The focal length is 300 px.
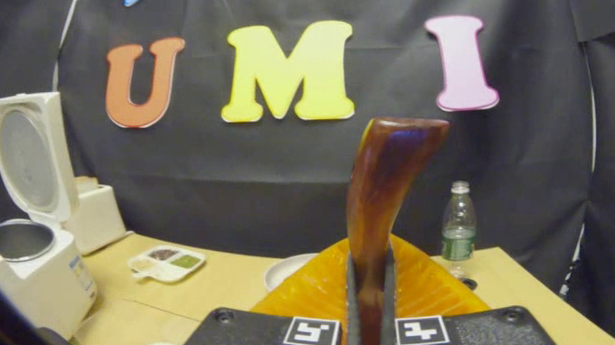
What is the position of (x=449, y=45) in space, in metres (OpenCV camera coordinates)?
(0.353, -0.362, 0.598)

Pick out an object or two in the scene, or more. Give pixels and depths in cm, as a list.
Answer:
- wooden spoon (383, 192): 9.8 cm

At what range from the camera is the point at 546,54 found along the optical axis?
0.534 m

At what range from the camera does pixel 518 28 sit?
0.544 metres

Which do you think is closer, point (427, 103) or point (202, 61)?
point (427, 103)

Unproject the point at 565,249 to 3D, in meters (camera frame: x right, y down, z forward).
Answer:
(0.789, 0.341, 0.617)

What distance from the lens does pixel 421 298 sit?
0.087 meters

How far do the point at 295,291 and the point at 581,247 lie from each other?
102.0 cm

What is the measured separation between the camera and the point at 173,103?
730 millimetres

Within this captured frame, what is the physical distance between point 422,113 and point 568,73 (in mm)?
495

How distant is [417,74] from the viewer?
24.99 inches

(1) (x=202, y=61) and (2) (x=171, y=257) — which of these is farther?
(1) (x=202, y=61)

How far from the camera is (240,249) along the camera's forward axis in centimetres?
76.5

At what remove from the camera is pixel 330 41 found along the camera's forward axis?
0.675 m

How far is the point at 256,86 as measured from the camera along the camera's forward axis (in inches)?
28.31

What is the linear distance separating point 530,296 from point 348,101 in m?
0.635

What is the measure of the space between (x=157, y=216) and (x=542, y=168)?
43.73 inches

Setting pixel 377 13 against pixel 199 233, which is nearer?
pixel 377 13
